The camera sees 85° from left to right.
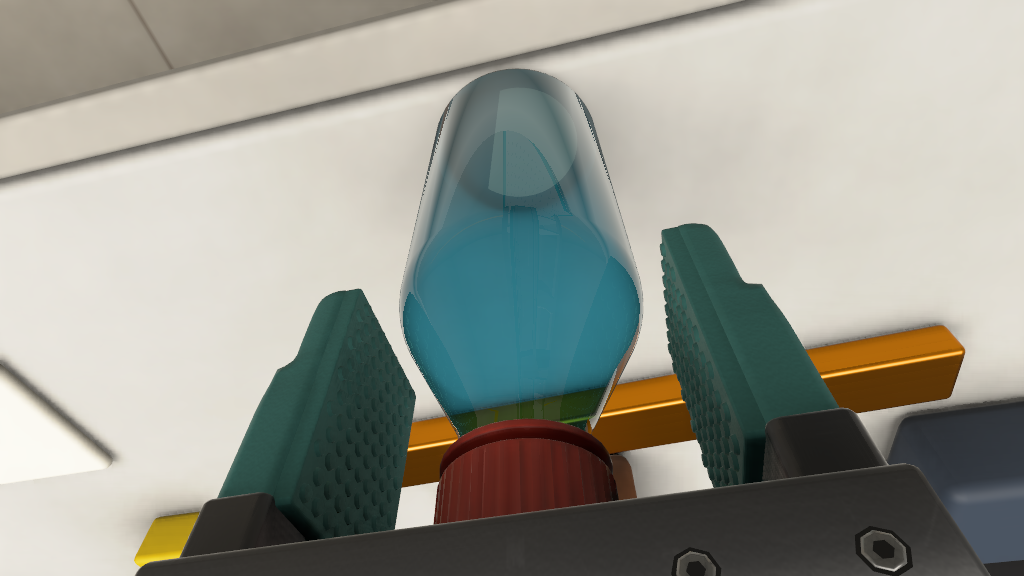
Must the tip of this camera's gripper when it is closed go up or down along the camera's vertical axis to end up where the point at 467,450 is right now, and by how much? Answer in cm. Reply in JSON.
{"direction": "down", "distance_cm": 1.8}

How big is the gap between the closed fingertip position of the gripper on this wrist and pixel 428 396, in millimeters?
167

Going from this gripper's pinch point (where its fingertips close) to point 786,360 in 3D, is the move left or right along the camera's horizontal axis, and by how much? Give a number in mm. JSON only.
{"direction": "right", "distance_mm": 37}

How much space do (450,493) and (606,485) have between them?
2.4cm

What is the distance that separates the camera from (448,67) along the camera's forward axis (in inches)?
7.10

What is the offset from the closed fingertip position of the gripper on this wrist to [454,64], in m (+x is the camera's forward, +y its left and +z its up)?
(0.049, 0.021, 0.080)

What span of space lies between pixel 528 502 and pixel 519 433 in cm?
1.2

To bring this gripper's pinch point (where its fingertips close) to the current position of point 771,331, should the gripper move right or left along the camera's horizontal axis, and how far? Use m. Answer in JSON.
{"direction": "right", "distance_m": 0.037}

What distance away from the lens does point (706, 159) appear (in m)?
0.201

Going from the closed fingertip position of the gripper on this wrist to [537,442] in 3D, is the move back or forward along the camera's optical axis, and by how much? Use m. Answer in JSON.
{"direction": "back", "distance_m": 0.047}

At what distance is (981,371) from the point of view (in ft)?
0.896

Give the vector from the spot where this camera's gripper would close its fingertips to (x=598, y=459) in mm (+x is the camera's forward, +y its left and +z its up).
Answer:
(-43, -11, -19)

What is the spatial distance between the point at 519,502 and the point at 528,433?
0.013 metres

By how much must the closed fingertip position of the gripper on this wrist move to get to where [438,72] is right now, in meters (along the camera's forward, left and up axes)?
(0.051, 0.027, 0.078)

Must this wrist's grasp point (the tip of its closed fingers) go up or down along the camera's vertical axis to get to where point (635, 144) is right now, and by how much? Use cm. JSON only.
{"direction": "up", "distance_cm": 5.9}

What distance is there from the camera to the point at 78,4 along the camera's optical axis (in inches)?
33.92

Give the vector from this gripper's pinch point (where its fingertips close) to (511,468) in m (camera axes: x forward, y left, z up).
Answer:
(-0.049, 0.003, -0.018)

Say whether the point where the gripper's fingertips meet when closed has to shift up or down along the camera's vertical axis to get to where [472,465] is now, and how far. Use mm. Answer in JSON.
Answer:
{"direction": "down", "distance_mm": 19}

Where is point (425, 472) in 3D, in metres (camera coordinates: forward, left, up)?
(0.296, 0.046, -0.098)

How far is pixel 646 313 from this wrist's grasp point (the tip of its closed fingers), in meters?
0.131
